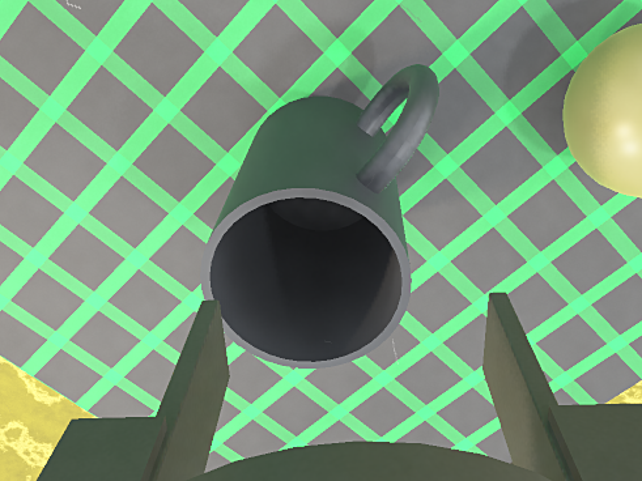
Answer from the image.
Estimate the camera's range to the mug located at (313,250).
Its depth is about 28.2 cm.
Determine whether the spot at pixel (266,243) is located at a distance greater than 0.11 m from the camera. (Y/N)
Y.
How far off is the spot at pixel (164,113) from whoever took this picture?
That's 28.2 cm.
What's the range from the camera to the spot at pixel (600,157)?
I'd say 22.7 cm.
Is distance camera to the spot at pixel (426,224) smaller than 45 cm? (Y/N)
Y.
